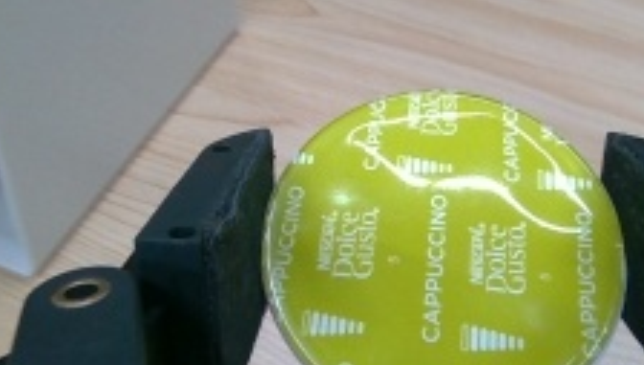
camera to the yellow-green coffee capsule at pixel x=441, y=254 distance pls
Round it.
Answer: Approximately 9 cm.
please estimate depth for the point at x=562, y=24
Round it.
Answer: Approximately 26 cm.
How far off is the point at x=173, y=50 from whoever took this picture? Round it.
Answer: Approximately 22 cm.
